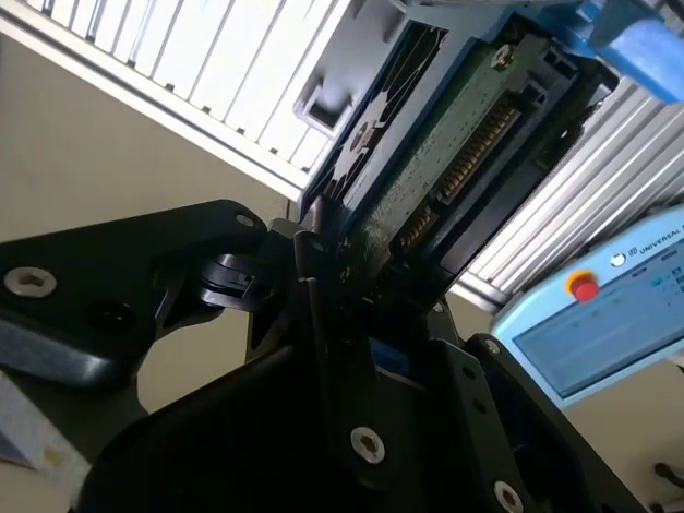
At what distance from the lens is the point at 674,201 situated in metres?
0.50

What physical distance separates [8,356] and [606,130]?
0.53 m

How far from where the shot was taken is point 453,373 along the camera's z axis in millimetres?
92

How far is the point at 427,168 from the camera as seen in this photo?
4.39 inches

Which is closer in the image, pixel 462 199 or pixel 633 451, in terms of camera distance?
pixel 462 199

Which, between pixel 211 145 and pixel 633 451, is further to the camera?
pixel 633 451

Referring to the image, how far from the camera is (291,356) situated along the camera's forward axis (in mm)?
88

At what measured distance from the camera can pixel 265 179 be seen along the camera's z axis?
1.583ft

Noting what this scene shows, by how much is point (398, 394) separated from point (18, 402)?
0.217ft

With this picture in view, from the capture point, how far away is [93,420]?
0.06 meters

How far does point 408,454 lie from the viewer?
0.08 meters

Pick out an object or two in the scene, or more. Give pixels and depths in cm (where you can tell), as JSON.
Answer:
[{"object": "blue bracket", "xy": [646, 46]}, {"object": "disk", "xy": [450, 140], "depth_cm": 10.6}]

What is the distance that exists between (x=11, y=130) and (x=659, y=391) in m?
2.54

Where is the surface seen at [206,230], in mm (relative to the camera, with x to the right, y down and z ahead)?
(-31, -6, 100)

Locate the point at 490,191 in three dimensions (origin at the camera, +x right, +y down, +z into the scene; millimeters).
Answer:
(34, -15, 100)

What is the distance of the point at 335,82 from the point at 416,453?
400mm

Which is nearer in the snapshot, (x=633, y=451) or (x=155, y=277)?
(x=155, y=277)

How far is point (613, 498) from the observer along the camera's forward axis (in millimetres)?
84
